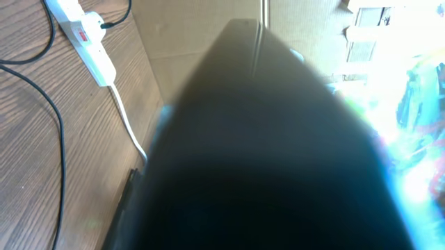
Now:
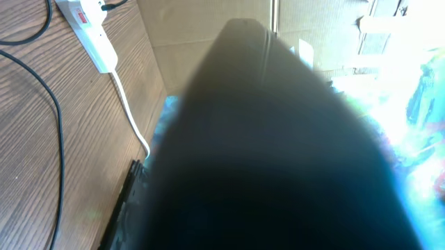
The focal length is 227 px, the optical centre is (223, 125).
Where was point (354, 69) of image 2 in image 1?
[344, 75]
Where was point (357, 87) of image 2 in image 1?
[348, 93]
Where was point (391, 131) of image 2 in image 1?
[383, 135]
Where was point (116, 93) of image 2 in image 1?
[115, 105]
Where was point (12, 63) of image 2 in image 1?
[19, 80]
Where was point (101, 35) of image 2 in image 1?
[100, 50]
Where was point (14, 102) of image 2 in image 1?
[21, 116]
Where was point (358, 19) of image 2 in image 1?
[344, 29]
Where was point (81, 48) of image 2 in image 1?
[82, 63]
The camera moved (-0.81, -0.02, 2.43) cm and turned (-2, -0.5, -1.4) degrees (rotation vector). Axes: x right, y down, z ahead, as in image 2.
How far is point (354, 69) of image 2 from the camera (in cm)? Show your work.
In image 1: (344, 75)
Lens distortion: small
With the camera's turn undone = (344, 75) rotated by (2, 0.5, 1.4) degrees = (349, 69)
Disparity in x = 349 - 354 = -5 px, too small to triangulate
Estimated depth ~ 86.3 cm
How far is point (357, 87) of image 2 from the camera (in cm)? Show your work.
In image 1: (348, 93)
Lens distortion: small
With the camera's turn undone = (348, 93) rotated by (2, 0.5, 1.4) degrees = (352, 88)
Disparity in x = 352 - 357 = -5 px, too small to triangulate
Estimated depth ~ 92.1 cm
